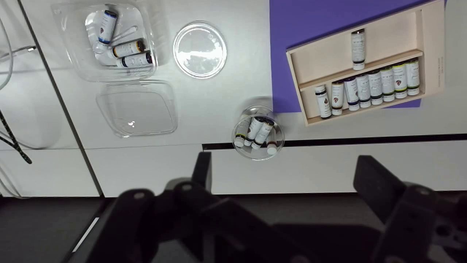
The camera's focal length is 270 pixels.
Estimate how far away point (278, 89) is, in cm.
61.2
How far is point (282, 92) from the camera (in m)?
0.615
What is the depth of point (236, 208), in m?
0.094
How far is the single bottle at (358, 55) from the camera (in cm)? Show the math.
Physical size ≈ 7.8 cm
Edge pixels: (358, 30), (358, 69)
Size in pixels = 69 - 30 = 39 px
Depth = focal length · physical size / size in pixels = 270 · 7.8 / 39 = 54.0 cm
